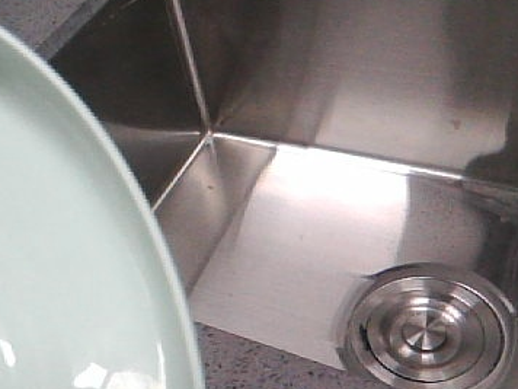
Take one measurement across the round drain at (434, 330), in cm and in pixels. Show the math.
Actual size ≈ 12.3 cm
Opposite edges: (353, 311), (510, 348)
Apparent size = √((510 - 353)² + (348 - 311)²) = 161 px
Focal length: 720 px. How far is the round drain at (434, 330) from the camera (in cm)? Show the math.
Distance from the camera = focal length × actual size / apparent size = 720 × 12.3 / 161 = 55.0 cm
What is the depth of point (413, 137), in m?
0.656
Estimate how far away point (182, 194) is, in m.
0.724
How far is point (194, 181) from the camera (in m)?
0.734
